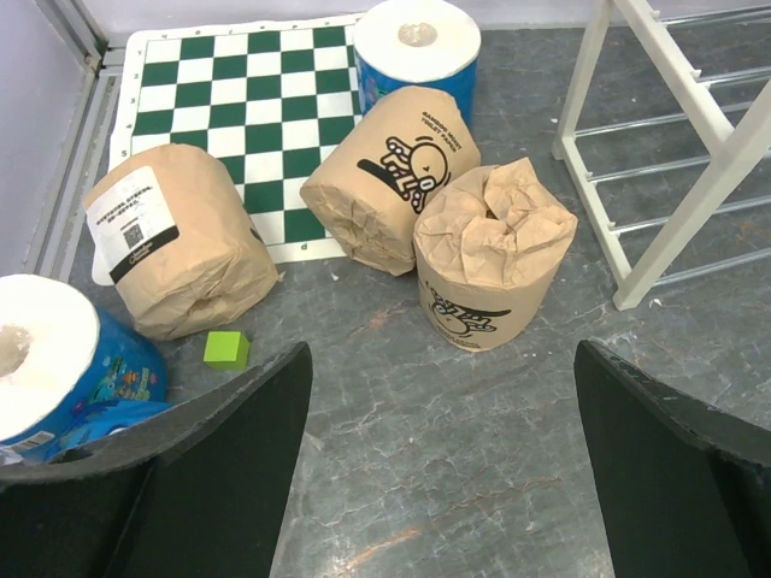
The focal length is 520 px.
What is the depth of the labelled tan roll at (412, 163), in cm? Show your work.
Physical size ≈ 14.6 cm
Edges: (340, 245), (459, 112)
Size in pixels = √((459 - 340)² + (245 - 112)²) = 178 px
Distance = focal length × physical size / size in pixels = 520 × 14.6 / 178 = 42.7 cm
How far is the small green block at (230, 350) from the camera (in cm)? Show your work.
Physical size ≈ 3.2 cm
Edges: (205, 350), (248, 350)
Size in pixels = 248 - 205 = 43 px
Distance = focal length × physical size / size in pixels = 520 × 3.2 / 43 = 38.7 cm
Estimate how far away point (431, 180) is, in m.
0.398
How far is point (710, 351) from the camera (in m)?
0.442
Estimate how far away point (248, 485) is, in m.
0.100
